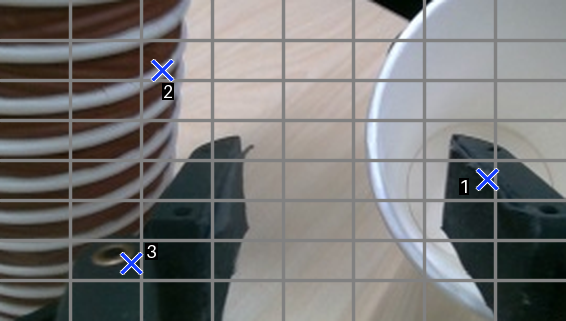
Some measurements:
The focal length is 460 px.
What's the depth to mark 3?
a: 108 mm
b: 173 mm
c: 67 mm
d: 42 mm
c
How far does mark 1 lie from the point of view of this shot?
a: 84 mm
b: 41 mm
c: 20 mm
a
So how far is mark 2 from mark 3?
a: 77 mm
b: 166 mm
a
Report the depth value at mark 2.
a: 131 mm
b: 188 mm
a
